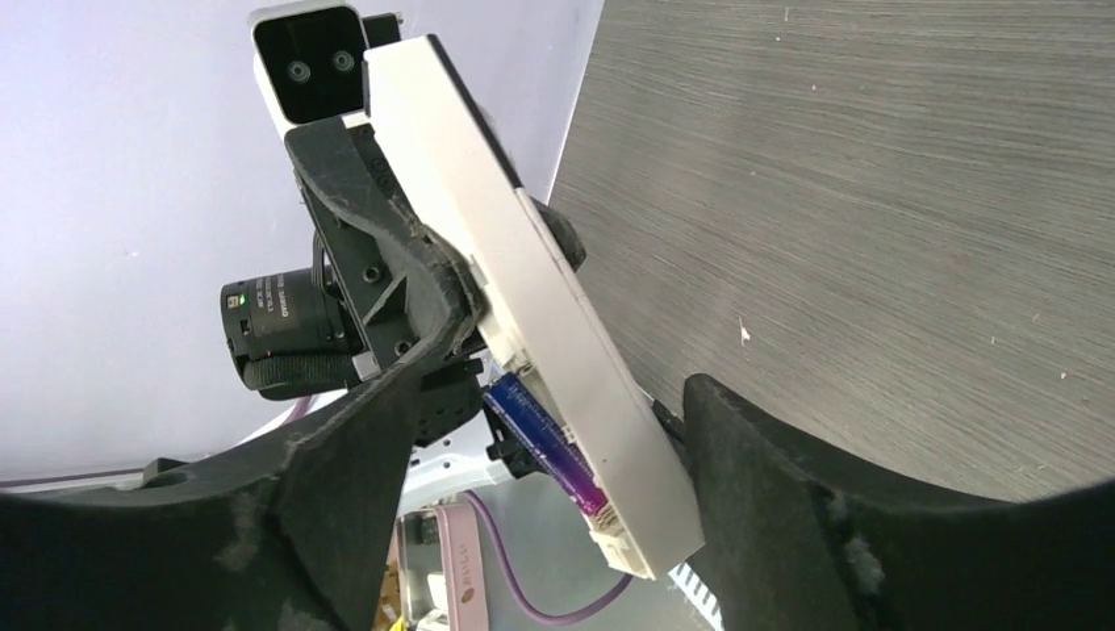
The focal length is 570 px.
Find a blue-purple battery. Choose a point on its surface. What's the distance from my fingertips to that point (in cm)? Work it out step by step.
Where the fingertips would meet: at (549, 382), depth ~ 14.9 cm
Blue-purple battery: at (509, 397), depth ~ 14.8 cm
Ahead = object depth - fingertip depth = 14.8 - 14.9 = -0.1 cm
Right of the fingertips ~ -1.0 cm
Down from the fingertips ~ 0.4 cm
Straight-line distance = sqrt(ahead**2 + right**2 + down**2) = sqrt((-0.1)**2 + (-1.0)**2 + 0.4**2) = 1.1 cm
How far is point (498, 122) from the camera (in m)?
0.677
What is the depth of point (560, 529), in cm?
64.6
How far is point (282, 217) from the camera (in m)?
0.608
